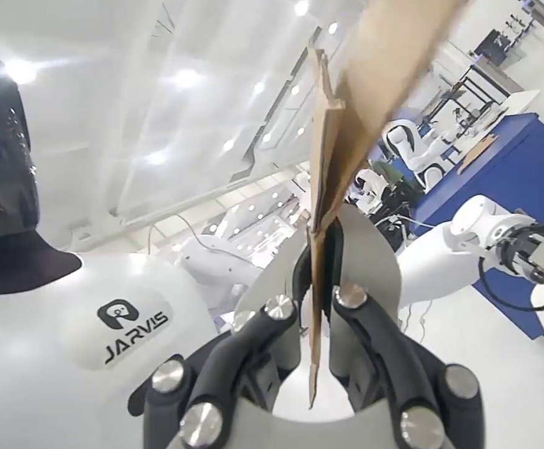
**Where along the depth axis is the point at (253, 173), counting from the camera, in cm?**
679.9 centimetres

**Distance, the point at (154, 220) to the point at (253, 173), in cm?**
238.3 centimetres

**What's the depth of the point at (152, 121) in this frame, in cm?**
430.2 centimetres

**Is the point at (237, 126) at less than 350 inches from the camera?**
yep

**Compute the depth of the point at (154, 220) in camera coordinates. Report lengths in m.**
5.513 metres

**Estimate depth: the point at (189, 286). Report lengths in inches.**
15.8 inches

